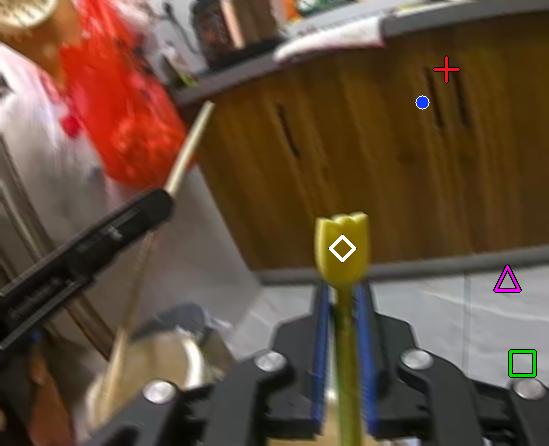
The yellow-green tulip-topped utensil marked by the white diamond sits one hundred seventeen millimetres from the camera.
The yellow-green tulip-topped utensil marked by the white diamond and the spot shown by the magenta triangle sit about one thousand sixty-one millimetres from each other.
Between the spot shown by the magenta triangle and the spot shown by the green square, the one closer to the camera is the spot shown by the green square.
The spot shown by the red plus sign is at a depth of seven hundred seven millimetres.
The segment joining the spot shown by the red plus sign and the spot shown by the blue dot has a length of one hundred four millimetres.
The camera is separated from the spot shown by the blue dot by seven hundred seventy-seven millimetres.
